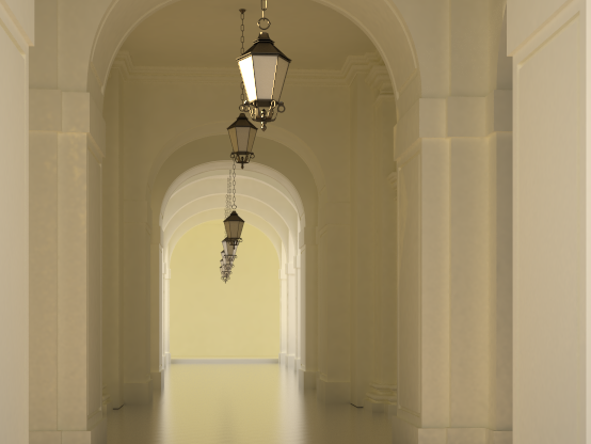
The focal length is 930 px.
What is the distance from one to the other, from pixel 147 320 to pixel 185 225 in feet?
69.0

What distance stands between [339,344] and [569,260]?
12748 mm

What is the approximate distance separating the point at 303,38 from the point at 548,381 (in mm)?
11618

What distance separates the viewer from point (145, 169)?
60.9 ft

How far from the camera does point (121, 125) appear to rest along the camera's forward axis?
1808 cm

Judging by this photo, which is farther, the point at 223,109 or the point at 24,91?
the point at 223,109

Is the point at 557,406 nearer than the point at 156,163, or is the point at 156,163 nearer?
the point at 557,406

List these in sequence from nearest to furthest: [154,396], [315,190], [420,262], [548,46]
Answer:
[548,46] → [420,262] → [154,396] → [315,190]

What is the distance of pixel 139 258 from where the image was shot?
60.2 feet

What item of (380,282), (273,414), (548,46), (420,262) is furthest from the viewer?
(380,282)

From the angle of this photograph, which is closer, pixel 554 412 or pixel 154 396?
pixel 554 412

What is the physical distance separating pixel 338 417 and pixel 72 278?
271 inches

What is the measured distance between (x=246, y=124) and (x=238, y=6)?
188 centimetres

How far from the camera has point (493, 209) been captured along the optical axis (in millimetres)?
10024

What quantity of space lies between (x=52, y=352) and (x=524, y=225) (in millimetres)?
5215

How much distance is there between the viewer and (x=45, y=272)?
9735 mm

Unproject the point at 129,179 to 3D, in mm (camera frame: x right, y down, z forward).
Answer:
(-3260, -811, 18510)

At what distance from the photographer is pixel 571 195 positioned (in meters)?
5.99

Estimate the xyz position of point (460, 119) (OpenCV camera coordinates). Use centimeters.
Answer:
(177, -109, 1026)

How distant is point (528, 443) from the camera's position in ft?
21.6

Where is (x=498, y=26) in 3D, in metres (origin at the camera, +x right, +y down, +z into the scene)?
(2.11, -2.02, 10.05)

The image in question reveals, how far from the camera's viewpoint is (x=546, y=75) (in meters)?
6.52

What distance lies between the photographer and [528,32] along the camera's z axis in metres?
6.82
